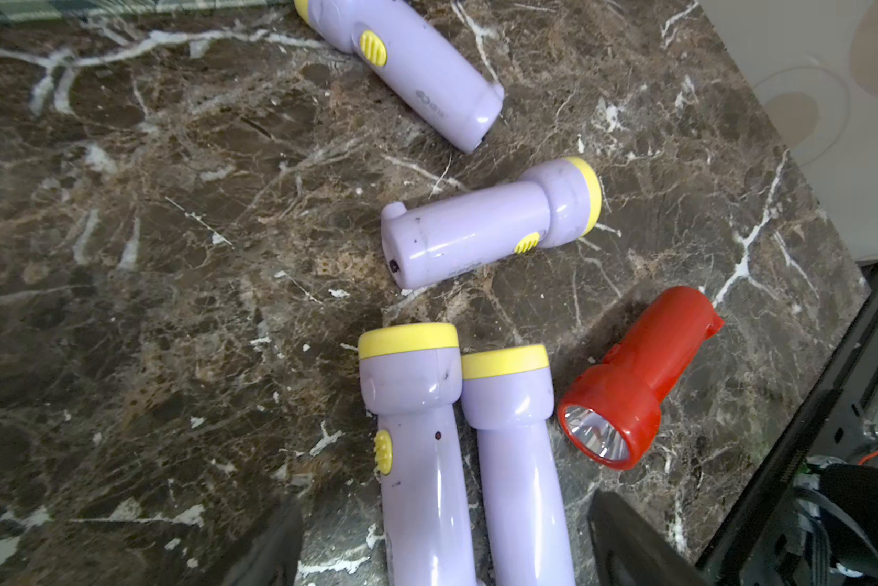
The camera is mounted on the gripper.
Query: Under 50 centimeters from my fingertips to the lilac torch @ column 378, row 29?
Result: Yes
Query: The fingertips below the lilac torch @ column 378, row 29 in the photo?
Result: Yes
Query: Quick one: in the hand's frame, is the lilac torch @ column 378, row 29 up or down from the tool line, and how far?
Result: 12.9 centimeters up
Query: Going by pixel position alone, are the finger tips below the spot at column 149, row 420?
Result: Yes
